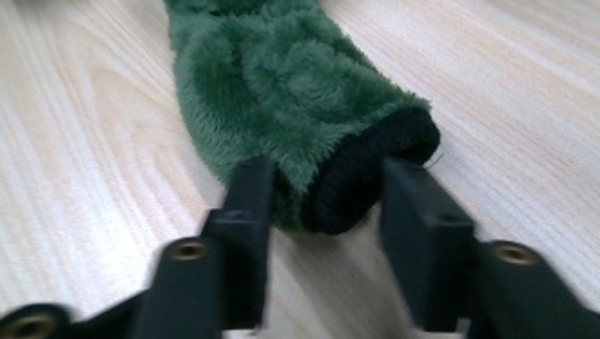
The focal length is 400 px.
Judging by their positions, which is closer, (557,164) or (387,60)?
(557,164)

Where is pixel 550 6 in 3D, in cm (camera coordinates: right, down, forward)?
(9.0, -5.9, 14.3)

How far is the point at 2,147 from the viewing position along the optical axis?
151mm

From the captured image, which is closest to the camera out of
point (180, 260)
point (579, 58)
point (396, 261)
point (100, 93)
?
point (180, 260)

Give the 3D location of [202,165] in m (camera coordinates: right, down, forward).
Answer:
(-0.034, -0.001, 0.136)

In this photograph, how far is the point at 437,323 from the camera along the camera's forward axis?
0.244 ft

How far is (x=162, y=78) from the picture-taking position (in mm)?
154

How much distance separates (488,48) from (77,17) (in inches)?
6.91

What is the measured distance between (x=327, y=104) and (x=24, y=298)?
4.55 inches

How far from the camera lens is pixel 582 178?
0.118 metres

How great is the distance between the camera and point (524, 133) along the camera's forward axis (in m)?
0.125

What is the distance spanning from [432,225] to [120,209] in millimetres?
107

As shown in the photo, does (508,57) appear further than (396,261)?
Yes

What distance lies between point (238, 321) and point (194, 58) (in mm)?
79

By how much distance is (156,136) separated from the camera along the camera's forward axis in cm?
14.3

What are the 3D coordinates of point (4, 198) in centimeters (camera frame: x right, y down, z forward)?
(-10.9, 1.1, 14.1)

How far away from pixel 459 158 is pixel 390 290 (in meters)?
0.047

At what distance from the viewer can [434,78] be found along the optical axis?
137 millimetres

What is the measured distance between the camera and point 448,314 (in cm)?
7.4

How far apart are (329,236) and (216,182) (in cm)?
4.2

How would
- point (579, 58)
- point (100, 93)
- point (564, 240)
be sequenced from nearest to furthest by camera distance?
point (564, 240) → point (579, 58) → point (100, 93)

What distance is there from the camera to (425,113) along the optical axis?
0.320ft

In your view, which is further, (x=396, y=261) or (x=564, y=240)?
(x=564, y=240)
